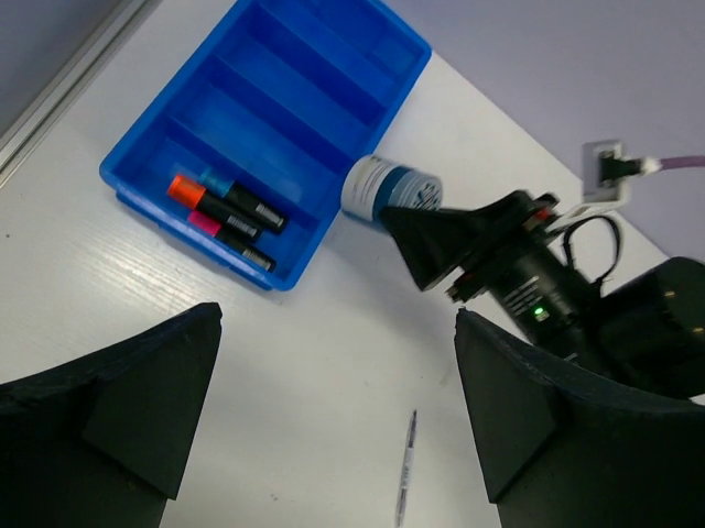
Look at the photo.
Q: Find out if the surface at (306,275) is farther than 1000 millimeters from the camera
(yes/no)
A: No
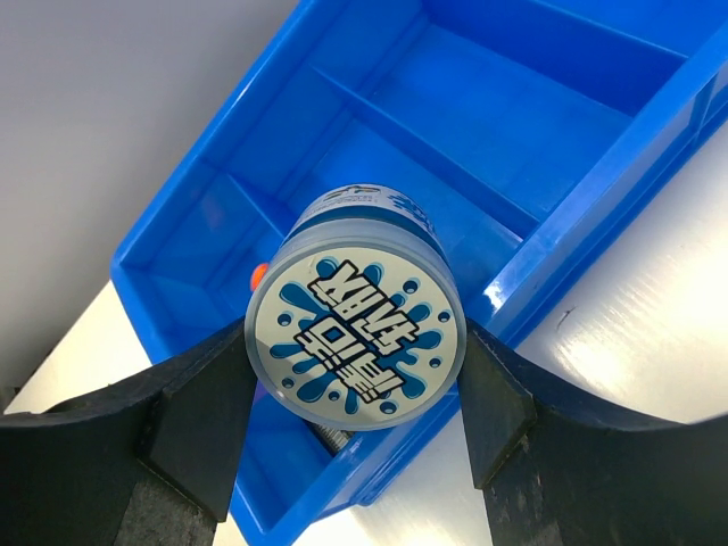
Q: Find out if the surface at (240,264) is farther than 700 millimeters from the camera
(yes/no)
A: No
